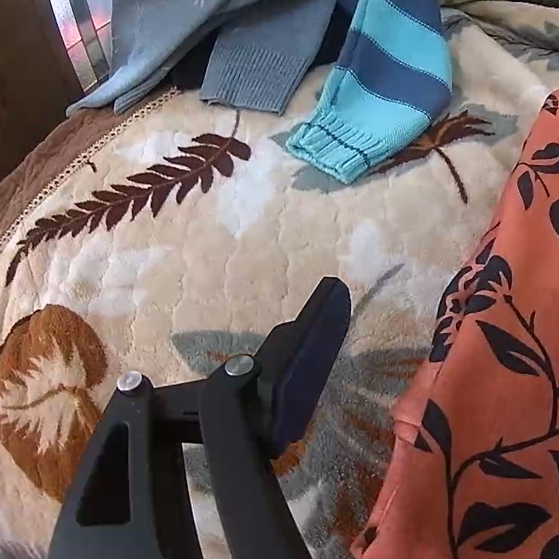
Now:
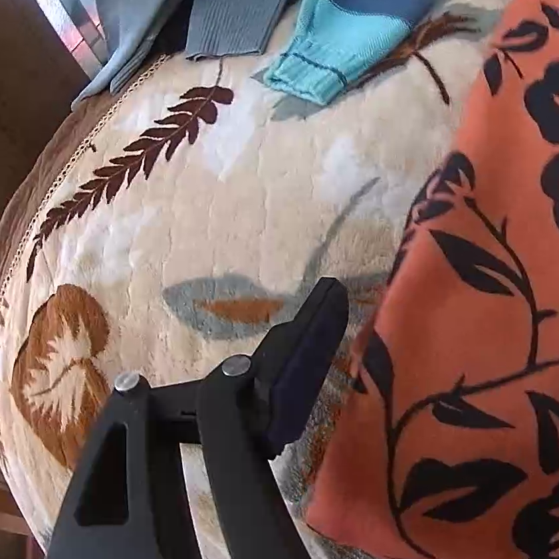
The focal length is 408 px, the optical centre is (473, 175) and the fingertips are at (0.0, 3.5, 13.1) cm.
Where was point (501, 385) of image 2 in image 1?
[531, 445]
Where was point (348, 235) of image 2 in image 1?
[374, 313]
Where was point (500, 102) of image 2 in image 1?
[531, 215]
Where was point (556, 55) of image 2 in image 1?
out of view
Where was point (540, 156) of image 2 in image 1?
out of view
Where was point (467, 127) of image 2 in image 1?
[505, 235]
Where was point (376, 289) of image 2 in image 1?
[400, 363]
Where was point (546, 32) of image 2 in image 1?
out of view
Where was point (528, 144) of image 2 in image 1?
[552, 253]
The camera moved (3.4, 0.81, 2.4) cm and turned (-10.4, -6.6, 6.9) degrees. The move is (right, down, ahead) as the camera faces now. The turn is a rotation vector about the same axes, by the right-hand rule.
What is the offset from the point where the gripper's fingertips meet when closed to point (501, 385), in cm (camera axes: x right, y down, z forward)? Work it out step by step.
Same point in image 1: (531, 445)
Lens distortion: too large to triangulate
Depth: about 9.7 cm
Right of the camera: about 0.7 cm
Down from the camera: about 5.5 cm
From the fingertips = (right, down, depth) - fingertips = (0.7, 5.5, 9.7) - (0.0, 3.5, 13.1) = (0.7, 2.0, -3.4) cm
Would closing now pinch that exact spot? maybe
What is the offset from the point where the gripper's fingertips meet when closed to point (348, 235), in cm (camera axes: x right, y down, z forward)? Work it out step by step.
Same point in image 1: (374, 313)
Lens distortion: small
With the camera's turn undone = (374, 313) rotated by (10.4, 6.6, -6.9) degrees = (438, 240)
Disparity in x = 438 - 348 = 90 px
Pixels from centre = 438 - 473 = -35 px
Depth = (focal length * move right - pixels from centre * move ahead) / disparity = (408 * 3.4 - (-35) * 2.4) / 90 = (1387.2 - (-84)) / 90 = 1471.2 / 90 = 16.3 cm
Right of the camera: about -5.2 cm
Down from the camera: about 2.5 cm
From the fingertips = (right, down, depth) - fingertips = (-5.2, 2.5, 16.3) - (0.0, 3.5, 13.1) = (-5.2, -1.0, 3.2) cm
Would closing now pinch that exact spot? no
